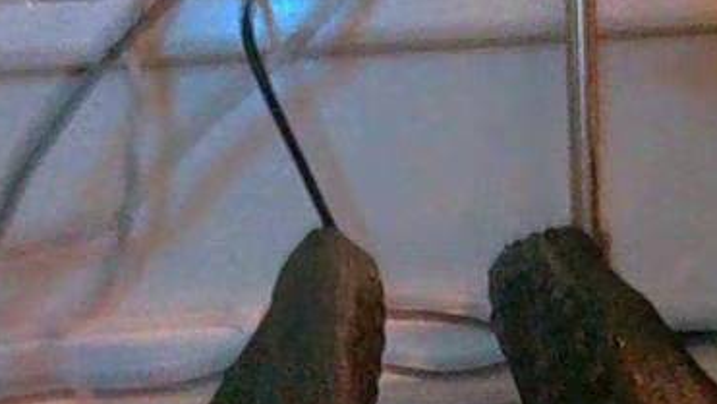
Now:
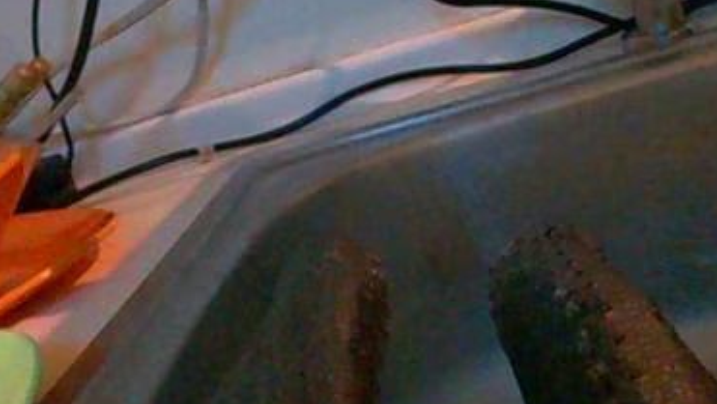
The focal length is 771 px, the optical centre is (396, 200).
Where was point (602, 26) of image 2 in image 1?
hidden
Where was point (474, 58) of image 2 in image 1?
[395, 355]
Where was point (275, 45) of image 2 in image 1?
[190, 291]
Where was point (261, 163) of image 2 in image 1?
out of view
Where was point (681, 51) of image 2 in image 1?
out of view
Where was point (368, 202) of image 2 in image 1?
out of view
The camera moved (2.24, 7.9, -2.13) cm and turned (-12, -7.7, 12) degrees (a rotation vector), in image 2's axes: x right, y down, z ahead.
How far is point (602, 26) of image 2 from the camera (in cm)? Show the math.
Match in image 1: hidden, so can't triangulate
Depth ≈ 48.6 cm
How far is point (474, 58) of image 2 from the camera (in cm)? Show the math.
Match in image 1: (395, 355)
Lens distortion: small
Corrected for the turn = (395, 355) rotated by (12, 7.7, -12) degrees = (513, 179)
Disparity in y = 179 - 58 = 121 px
Pixels from centre = 179 - 200 = -21 px
Depth = (focal length · move down - pixels from centre · move ahead) / disparity = (771 · 7.9 - (-21) · (-2.13)) / 121 = (6090.9 - 44.73) / 121 = 6046.17 / 121 = 50.0 cm
